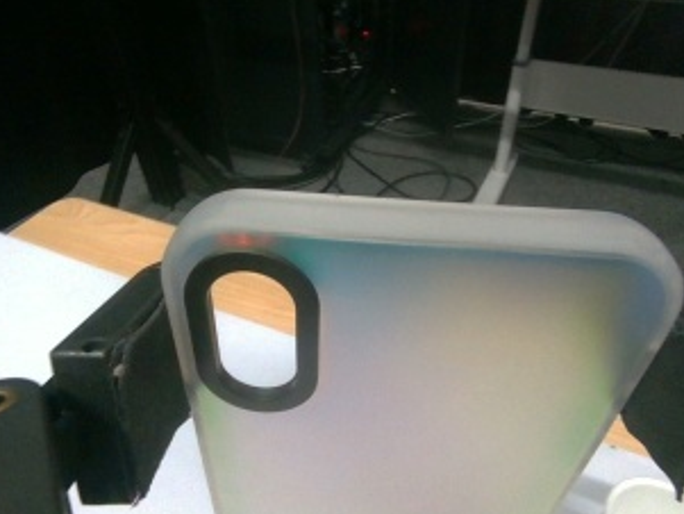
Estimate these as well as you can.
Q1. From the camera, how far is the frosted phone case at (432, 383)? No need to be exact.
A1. ~3 inches

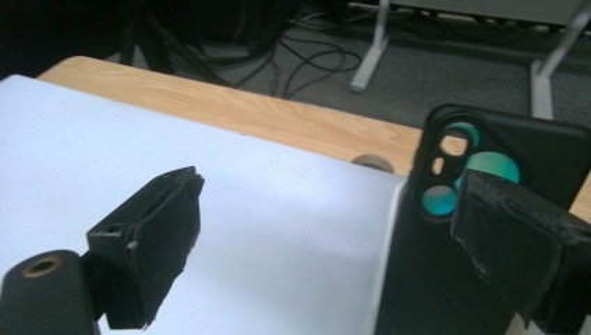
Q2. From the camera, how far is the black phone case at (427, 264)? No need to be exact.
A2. ~7 inches

